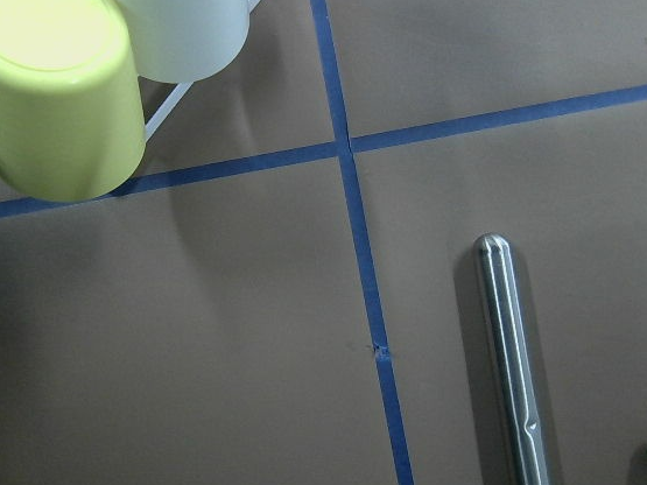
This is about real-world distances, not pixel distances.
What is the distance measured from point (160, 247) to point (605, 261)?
28.5 cm

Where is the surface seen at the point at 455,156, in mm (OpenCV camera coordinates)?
(84, -55, 345)

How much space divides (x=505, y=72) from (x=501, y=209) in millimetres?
88

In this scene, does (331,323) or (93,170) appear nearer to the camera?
(93,170)

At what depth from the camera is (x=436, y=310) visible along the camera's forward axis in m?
0.347

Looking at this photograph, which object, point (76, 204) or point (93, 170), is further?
point (76, 204)

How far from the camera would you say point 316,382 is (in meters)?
0.348

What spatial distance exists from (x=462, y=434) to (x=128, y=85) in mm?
281

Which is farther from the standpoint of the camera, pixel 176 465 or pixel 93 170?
pixel 176 465

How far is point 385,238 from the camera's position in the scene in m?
0.346

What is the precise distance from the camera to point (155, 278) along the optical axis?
0.348m

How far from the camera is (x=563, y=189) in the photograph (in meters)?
0.345

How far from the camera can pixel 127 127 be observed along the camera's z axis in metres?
0.241

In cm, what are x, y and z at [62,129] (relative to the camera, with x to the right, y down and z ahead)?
(-10.2, -4.4, 21.3)

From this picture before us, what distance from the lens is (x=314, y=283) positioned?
13.68 inches

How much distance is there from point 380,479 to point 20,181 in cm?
27.0

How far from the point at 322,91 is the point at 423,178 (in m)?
0.086

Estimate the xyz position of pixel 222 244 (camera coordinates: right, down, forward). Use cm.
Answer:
(-6.5, 0.1, 34.8)

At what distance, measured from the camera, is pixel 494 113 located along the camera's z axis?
345mm

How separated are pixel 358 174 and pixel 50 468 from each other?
0.892 ft

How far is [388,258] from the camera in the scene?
1.137 ft
